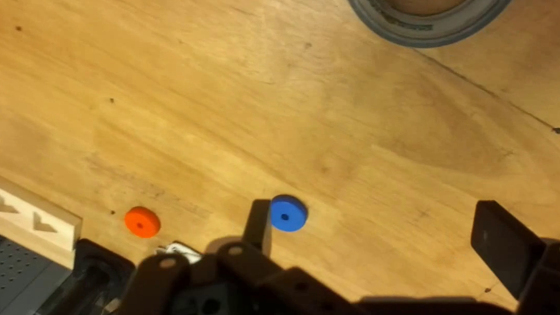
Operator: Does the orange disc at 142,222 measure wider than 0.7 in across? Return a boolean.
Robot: True
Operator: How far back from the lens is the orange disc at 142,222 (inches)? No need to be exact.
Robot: About 16 in.
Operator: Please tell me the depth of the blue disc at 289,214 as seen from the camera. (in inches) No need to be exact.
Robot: About 14 in.
